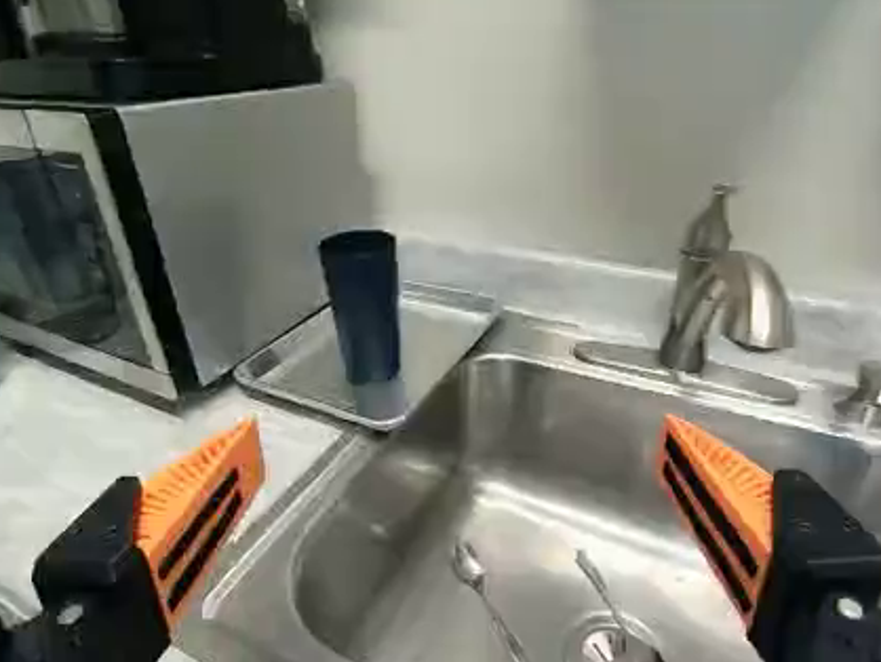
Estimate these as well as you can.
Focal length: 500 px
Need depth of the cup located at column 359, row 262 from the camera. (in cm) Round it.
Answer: It's about 52 cm away.
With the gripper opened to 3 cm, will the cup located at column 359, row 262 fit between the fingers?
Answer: No
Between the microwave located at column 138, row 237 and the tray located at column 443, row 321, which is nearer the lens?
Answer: The microwave is closest.
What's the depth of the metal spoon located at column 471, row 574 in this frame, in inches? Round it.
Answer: 24 in or so.
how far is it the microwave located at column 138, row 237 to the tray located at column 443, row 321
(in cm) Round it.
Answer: ~40 cm
